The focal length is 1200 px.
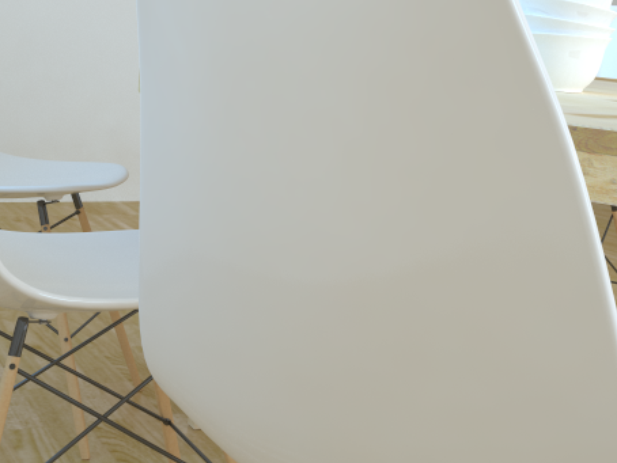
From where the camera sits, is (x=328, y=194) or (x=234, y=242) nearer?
(x=328, y=194)

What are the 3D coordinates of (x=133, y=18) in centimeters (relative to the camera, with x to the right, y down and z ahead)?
(-71, -87, 494)

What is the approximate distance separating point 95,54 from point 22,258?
337 centimetres

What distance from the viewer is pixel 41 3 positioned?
4.78 metres

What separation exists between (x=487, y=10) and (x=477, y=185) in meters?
0.10

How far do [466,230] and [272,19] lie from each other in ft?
0.56

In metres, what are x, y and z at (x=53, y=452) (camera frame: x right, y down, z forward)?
(-0.45, 0.39, 2.24)

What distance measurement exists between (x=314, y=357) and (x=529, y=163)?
0.21m

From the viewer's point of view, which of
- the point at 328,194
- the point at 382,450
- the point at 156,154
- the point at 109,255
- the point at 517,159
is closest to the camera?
the point at 517,159

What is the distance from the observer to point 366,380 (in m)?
0.77

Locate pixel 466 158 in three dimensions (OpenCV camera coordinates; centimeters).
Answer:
(9, -4, 67)

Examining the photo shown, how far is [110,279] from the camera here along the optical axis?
1.61 metres

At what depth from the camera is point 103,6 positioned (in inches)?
192

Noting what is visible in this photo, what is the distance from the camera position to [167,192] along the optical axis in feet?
2.82

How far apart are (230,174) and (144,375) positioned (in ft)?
6.54

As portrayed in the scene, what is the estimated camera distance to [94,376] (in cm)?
270

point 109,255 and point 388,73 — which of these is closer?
point 388,73

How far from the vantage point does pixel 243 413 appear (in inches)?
34.3

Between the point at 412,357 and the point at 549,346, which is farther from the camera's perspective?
the point at 412,357

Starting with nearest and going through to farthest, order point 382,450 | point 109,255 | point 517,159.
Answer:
point 517,159
point 382,450
point 109,255

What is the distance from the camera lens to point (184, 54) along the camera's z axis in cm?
78

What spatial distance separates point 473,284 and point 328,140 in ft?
0.40

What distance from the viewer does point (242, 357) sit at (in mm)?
846
